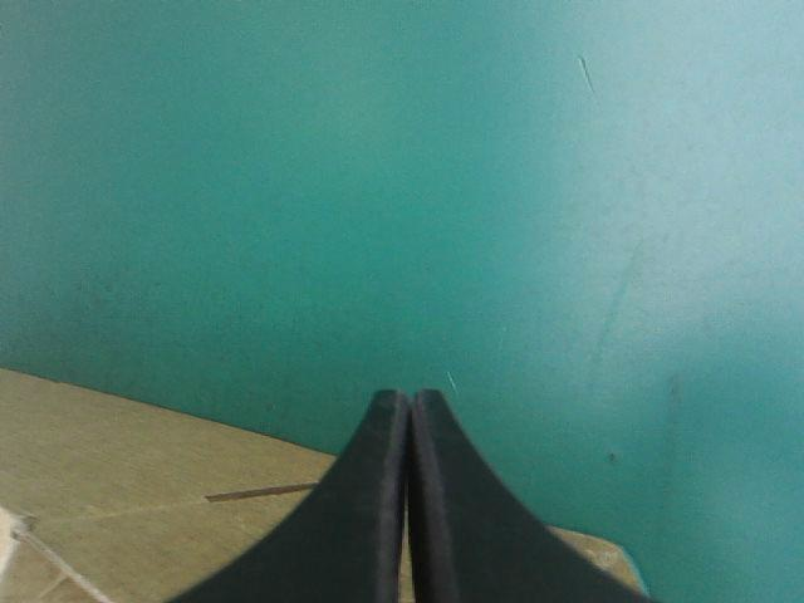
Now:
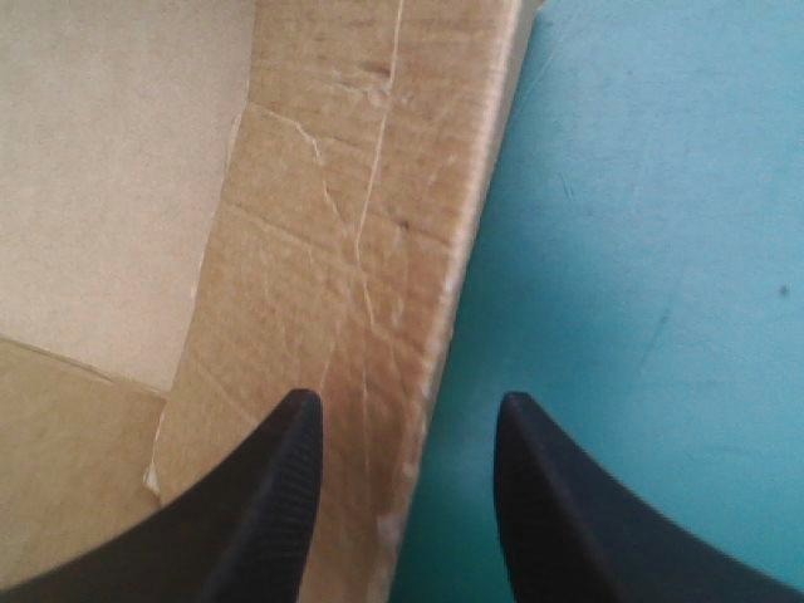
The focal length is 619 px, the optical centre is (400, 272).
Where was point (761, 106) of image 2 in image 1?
[566, 319]
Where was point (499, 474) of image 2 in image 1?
on the gripper
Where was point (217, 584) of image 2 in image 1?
on the gripper
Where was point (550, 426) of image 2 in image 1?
on the gripper
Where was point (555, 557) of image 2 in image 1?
on the gripper
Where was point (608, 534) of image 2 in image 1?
on the gripper
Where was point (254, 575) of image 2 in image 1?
on the gripper
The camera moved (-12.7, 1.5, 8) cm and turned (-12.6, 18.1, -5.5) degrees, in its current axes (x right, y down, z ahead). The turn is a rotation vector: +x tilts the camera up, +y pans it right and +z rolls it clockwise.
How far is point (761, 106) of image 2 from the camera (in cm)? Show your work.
Same point in image 1: (566, 319)
Lens distortion: small
Without the rotation = (566, 319) rotated by (12.6, -18.1, 5.5) degrees = (368, 188)
Shift in x = 368 - 761 = -393 px
Pixels from centre = 368 - 400 = -32 px
Depth = (focal length * move right - pixels from centre * move ahead) / shift = (619 * (-12.7) - (-32) * 8) / (-393) = (-7861.3 - (-256)) / (-393) = -7605.3 / (-393) = 19.4 cm
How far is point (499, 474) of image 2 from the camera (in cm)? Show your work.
Same point in image 1: it moves with the camera, so can't triangulate
Depth by eye ≈ 11.5 cm
